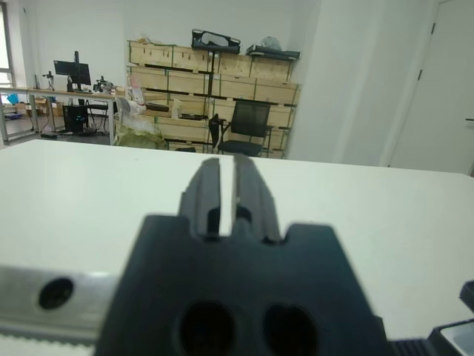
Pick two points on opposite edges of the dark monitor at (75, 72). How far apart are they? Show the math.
Physical size: about 45.9 cm
Endpoints: (56, 70), (89, 74)
Apparent size = sqrt((89 - 56)^2 + (74 - 70)^2) = 33 px
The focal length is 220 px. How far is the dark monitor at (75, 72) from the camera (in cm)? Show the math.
Distance from the camera = focal length * physical size / apparent size = 220 * 45.9 / 33 = 306.0 cm
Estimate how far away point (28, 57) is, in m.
3.269
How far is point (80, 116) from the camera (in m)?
3.314
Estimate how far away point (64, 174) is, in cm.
40.2
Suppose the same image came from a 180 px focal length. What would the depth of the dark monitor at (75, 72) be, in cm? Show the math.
Distance from the camera = focal length * physical size / apparent size = 180 * 45.9 / 33 = 250.4 cm
